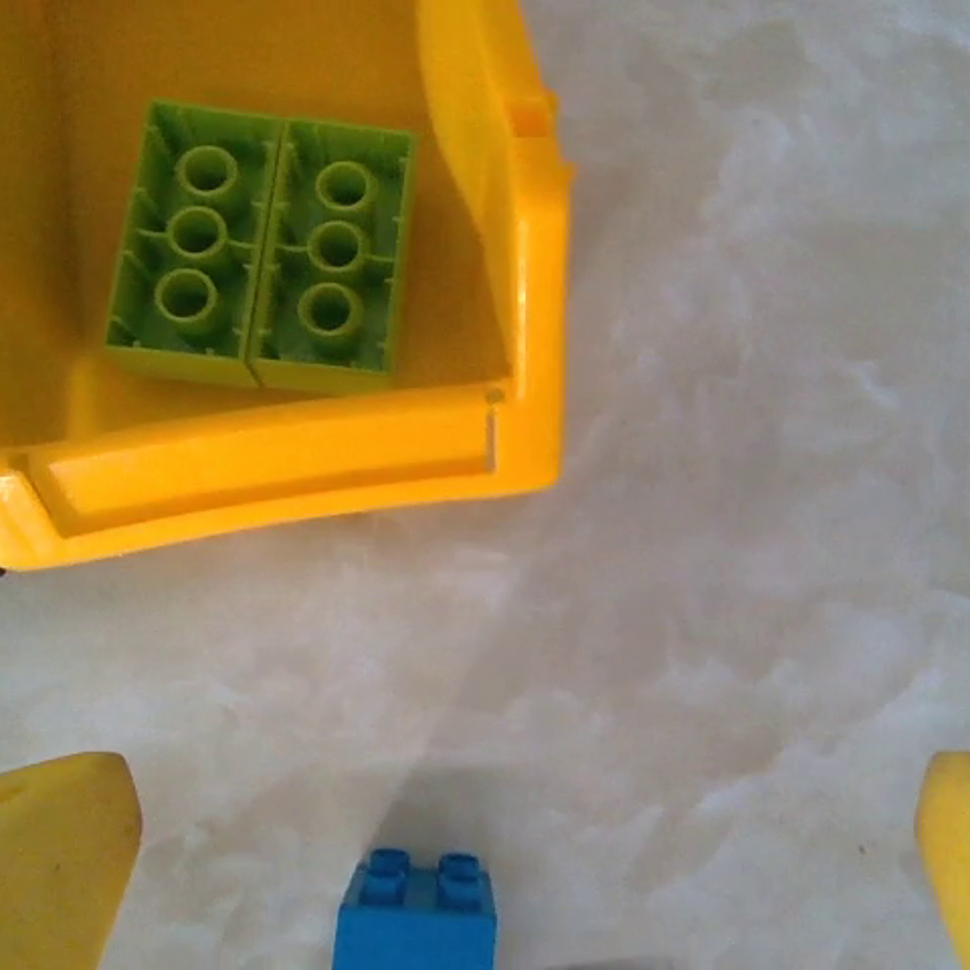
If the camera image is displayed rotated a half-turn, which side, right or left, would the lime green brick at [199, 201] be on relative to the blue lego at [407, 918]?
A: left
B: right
B
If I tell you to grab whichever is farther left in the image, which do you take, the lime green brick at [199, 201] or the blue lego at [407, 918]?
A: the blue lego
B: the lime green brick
B
